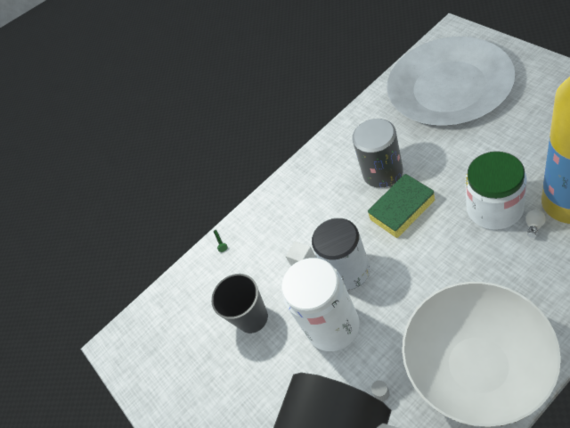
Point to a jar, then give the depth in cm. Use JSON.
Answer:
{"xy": [495, 190], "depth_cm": 83.3}

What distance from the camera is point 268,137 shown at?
6.953 ft

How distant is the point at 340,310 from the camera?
0.786m

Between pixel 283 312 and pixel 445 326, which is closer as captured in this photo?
pixel 445 326

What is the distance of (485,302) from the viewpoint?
2.672 feet

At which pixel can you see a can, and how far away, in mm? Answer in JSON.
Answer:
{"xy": [342, 251], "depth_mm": 839}

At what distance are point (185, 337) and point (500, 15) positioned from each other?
179.8 centimetres

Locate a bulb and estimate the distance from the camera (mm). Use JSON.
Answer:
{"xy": [534, 222], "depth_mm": 871}

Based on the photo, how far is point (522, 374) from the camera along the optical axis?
30.30 inches

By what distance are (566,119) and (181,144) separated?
170.9 centimetres

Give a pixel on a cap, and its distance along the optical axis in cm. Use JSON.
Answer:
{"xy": [380, 390], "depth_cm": 79.5}

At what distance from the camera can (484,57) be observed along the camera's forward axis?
1104 mm

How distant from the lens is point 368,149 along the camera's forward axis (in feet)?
3.062

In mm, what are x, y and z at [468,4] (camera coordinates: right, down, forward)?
(719, -816, 2209)

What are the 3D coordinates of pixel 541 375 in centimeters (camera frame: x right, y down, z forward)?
(33.8, 21.2, 74.3)

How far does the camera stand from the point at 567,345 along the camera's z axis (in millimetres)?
782

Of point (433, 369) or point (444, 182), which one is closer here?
point (433, 369)

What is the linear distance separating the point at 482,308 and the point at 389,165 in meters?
0.285

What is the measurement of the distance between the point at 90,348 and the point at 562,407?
108.6 cm

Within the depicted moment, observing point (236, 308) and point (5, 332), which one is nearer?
point (236, 308)

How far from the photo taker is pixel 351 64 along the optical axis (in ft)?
7.255
